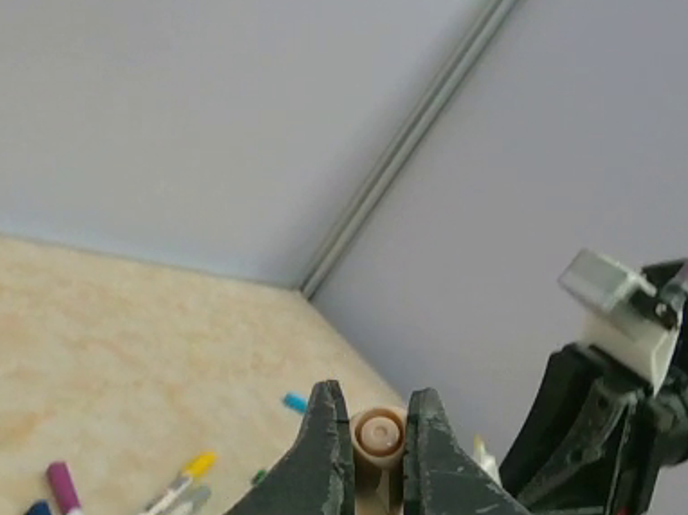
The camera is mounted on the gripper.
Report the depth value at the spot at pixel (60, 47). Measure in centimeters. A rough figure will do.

64cm.

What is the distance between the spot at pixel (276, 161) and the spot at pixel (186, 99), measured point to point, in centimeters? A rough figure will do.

17cm.

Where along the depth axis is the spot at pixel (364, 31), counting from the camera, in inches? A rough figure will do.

34in.

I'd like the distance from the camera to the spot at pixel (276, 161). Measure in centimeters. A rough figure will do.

90cm.

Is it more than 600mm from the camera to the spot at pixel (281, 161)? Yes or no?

Yes.

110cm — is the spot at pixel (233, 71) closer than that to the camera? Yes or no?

Yes.

